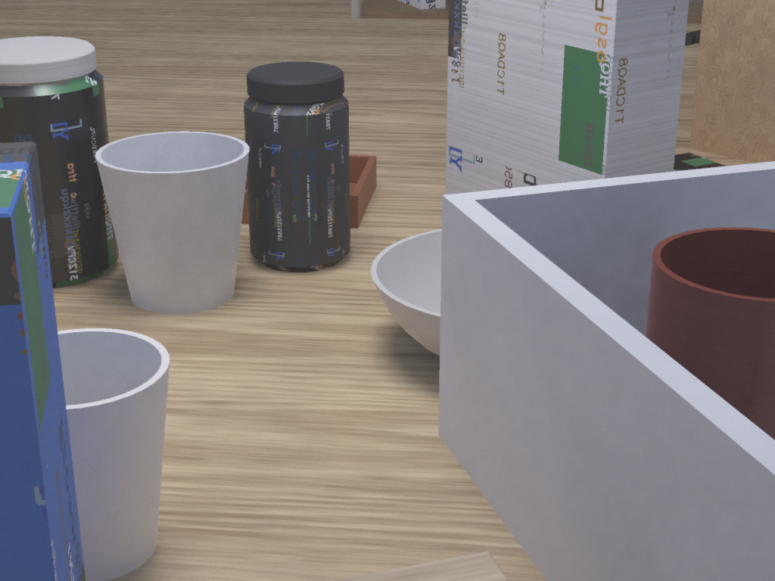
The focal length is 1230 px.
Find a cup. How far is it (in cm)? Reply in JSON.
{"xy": [176, 215], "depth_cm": 68.9}
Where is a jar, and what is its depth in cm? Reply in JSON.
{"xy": [297, 166], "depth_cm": 75.0}
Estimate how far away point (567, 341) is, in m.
0.435
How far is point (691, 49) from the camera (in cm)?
144.2
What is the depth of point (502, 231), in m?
0.497
